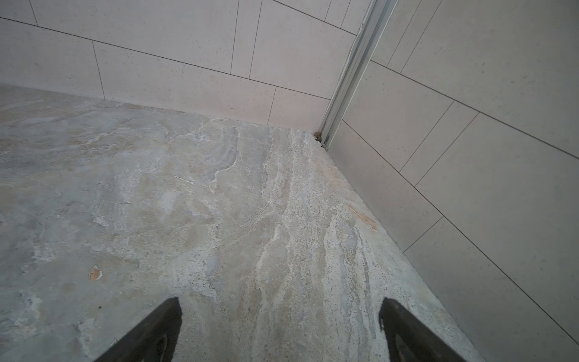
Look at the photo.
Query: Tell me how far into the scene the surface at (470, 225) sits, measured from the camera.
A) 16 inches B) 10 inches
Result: B)
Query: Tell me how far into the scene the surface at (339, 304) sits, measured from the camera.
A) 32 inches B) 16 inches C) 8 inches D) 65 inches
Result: C)
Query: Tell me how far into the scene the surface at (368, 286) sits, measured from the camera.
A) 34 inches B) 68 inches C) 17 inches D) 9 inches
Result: D)
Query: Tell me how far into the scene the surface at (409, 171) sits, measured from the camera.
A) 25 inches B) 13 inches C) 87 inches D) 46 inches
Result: B)
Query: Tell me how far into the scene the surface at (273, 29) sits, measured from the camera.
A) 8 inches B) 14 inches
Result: B)
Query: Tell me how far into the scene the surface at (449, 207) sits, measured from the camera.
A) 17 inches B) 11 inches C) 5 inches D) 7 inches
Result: B)
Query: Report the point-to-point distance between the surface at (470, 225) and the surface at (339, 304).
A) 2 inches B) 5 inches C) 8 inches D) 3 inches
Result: C)
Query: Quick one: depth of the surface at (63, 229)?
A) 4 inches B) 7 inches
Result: B)
